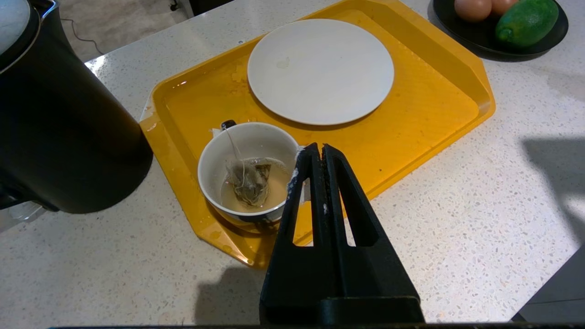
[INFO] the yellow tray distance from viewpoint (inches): 16
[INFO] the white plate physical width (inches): 8
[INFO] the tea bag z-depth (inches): 12
